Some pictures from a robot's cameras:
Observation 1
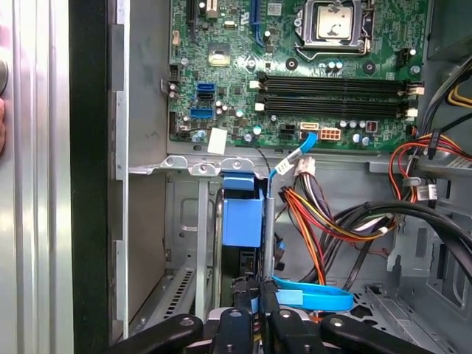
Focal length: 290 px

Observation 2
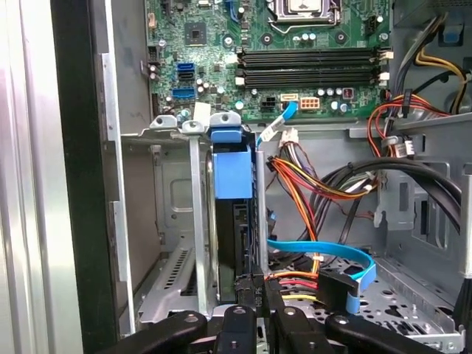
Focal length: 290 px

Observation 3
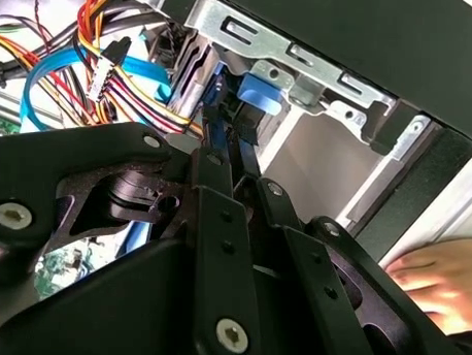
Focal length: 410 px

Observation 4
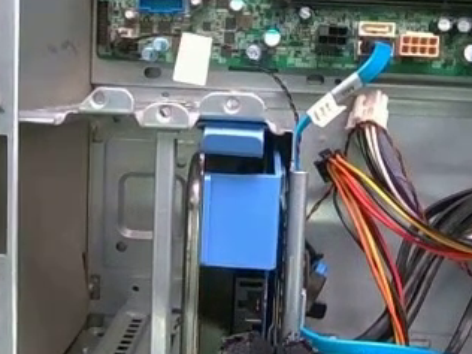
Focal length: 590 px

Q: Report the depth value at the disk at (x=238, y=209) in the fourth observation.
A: The distance between the lens and the disk at (x=238, y=209) in the fourth observation is 16.8 centimeters.
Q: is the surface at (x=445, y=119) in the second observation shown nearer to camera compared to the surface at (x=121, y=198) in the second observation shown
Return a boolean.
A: False
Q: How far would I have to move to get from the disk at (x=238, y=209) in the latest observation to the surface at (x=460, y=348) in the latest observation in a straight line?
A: The surface at (x=460, y=348) in the latest observation lies at a distance from the disk at (x=238, y=209) in the latest observation of about 19.8 centimeters.
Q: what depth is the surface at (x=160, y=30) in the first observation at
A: The estimated depth of the surface at (x=160, y=30) in the first observation from the camera is 27.5 centimeters.
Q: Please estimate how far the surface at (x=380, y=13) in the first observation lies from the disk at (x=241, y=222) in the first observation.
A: A straight line from the surface at (x=380, y=13) in the first observation to the disk at (x=241, y=222) in the first observation would be 26.4 centimeters long.
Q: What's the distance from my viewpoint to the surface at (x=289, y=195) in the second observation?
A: The surface at (x=289, y=195) in the second observation is at a depth of 33.4 centimeters.
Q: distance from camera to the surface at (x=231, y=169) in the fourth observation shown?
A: As far as I can tell, the surface at (x=231, y=169) in the fourth observation shown is 16.8 centimeters from the camera.
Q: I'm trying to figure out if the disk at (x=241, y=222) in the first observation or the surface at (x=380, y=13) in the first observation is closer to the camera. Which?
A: Of the disk at (x=241, y=222) in the first observation and the surface at (x=380, y=13) in the first observation, the lower depth value goes to the disk at (x=241, y=222) in the first observation.
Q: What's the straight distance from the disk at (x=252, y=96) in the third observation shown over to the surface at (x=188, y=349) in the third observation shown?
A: The distance of the disk at (x=252, y=96) in the third observation shown from the surface at (x=188, y=349) in the third observation shown is about 11.3 centimeters.
